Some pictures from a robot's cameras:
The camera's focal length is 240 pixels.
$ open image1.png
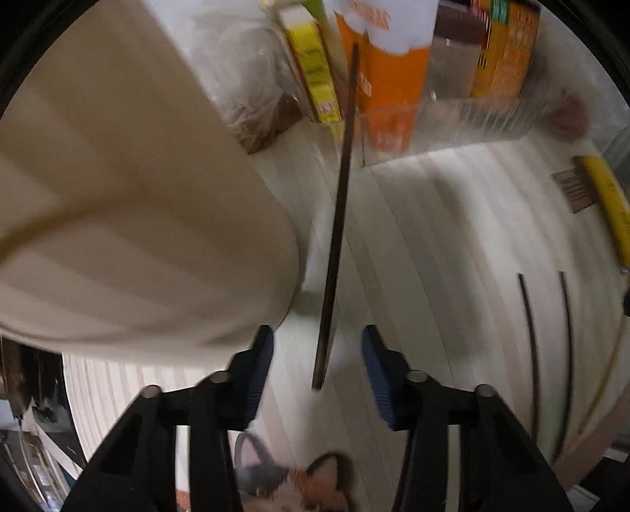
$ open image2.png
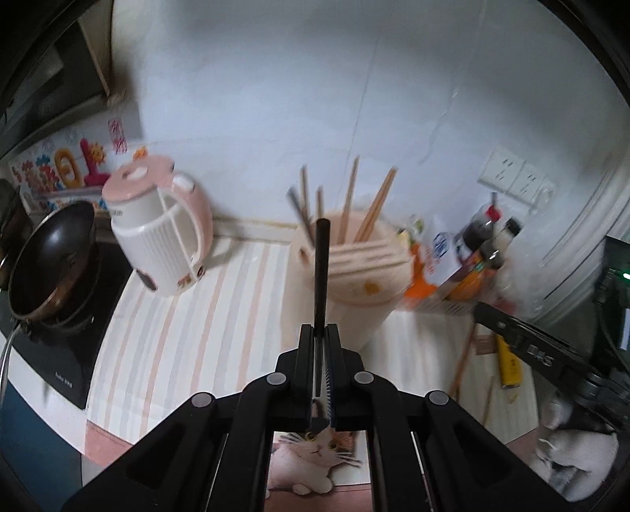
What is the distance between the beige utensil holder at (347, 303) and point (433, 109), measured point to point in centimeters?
approximately 31.3 cm
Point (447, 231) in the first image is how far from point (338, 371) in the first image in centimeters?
approximately 14.9 cm
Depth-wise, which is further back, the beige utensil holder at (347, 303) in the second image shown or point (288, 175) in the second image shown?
point (288, 175) in the second image shown
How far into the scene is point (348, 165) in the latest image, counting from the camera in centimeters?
approximately 36.6 cm
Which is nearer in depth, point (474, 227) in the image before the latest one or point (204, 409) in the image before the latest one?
point (204, 409) in the image before the latest one
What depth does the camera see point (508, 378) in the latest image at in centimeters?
approximately 35.4 cm
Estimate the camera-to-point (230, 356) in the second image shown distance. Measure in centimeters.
approximately 35.0 cm
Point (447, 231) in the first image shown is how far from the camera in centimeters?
approximately 18.6 cm
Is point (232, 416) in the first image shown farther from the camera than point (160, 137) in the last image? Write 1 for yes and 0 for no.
0
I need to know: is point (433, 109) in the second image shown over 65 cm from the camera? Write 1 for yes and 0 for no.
0
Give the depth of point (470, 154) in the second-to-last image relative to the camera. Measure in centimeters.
approximately 19.8 cm
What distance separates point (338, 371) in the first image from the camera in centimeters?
approximately 17.4 cm
